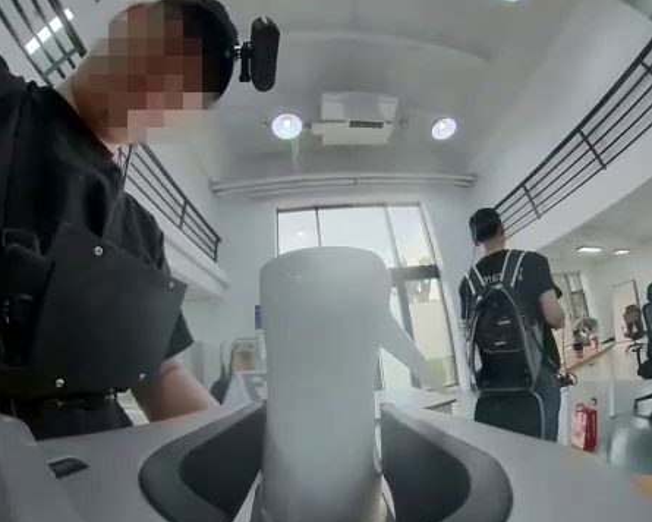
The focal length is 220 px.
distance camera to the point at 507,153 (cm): 525
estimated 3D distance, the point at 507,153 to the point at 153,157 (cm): 878
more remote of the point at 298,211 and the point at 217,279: point at 298,211
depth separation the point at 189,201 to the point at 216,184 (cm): 186
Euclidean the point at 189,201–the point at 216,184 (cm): 216
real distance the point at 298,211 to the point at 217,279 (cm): 347
